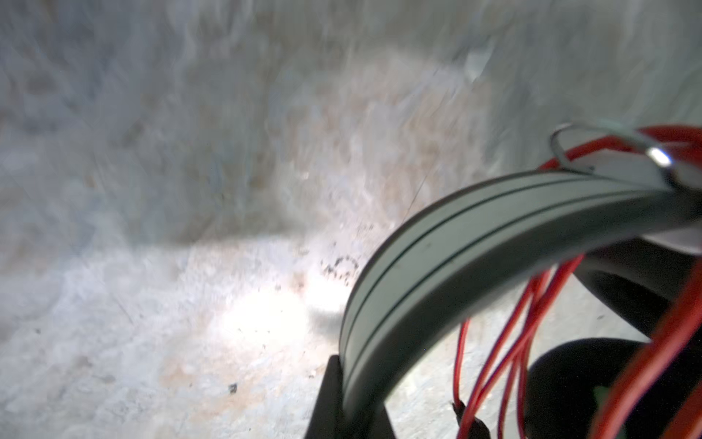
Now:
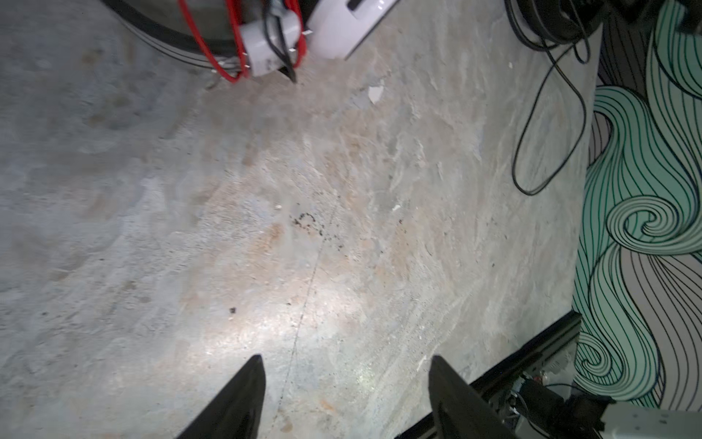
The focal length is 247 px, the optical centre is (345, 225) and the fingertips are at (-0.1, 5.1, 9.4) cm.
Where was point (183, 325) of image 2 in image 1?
[164, 407]
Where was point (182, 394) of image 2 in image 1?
out of view
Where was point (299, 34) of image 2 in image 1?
out of view
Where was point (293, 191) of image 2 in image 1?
[328, 225]
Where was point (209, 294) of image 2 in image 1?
[200, 369]
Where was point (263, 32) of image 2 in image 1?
out of view
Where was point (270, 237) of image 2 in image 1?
[289, 292]
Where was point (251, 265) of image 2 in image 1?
[260, 330]
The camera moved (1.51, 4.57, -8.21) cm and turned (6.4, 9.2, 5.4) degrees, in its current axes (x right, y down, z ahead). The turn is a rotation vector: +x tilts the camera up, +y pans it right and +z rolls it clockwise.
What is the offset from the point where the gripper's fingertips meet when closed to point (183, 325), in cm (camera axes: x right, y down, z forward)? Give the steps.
Same point in image 1: (164, 407)
Lens distortion: small
Corrected for the turn = (164, 407) rotated by (-6.4, -9.2, -5.4) degrees = (93, 511)
Shift in y = 511 - 325 = 186 px
Pixels from centre = 511 - 225 = 286 px
Depth = (focal length × move down - pixels from centre × move ahead) / shift = (247 × 4.57 - 286 × (-8.21)) / 186 = (1128.79 - (-2348.06)) / 186 = 3476.85 / 186 = 18.7 cm
Right of the camera ≈ -12.3 cm
Down from the camera ≈ 7.0 cm
Offset = (right, down, depth) - fingertips = (-12.3, 7.0, 18.7) - (-0.1, 5.1, 9.4) = (-12.2, 1.9, 9.3) cm
Between the fingers? no
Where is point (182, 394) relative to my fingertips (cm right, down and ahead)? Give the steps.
Same point in image 1: out of view, so can't triangulate
Depth ≈ 19.4 cm
Right of the camera ≈ -12.9 cm
Down from the camera ≈ 12.5 cm
Offset = (right, down, depth) - fingertips = (-12.9, 12.5, 19.4) - (-0.1, 5.1, 9.4) = (-12.8, 7.4, 10.0) cm
Between the fingers? no
